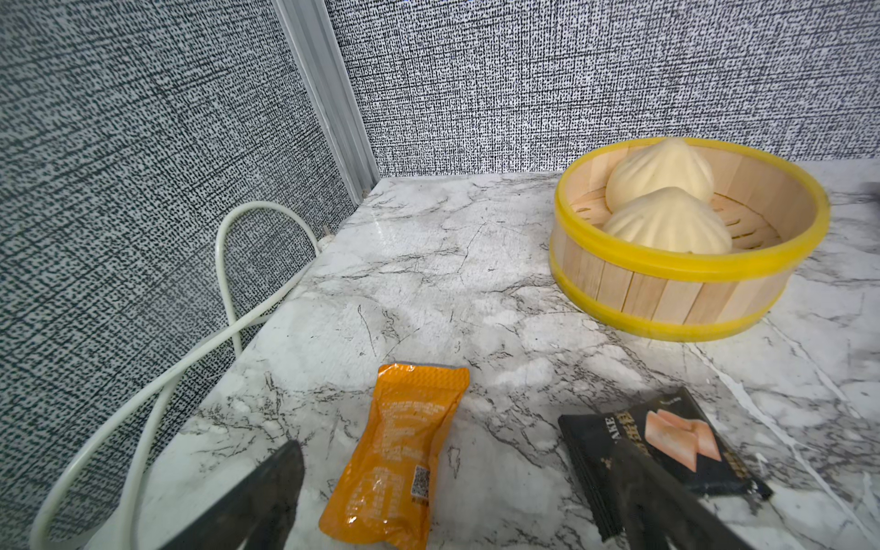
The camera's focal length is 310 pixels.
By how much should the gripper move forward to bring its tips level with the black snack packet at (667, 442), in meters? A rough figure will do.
0.04
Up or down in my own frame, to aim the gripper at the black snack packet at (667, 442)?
down
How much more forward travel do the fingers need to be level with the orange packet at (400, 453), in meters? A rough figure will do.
0.05
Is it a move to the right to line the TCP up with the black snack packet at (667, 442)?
Yes
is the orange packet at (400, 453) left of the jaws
Yes
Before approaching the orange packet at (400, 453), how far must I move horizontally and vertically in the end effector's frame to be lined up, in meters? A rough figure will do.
0.03 left, then 0.07 down
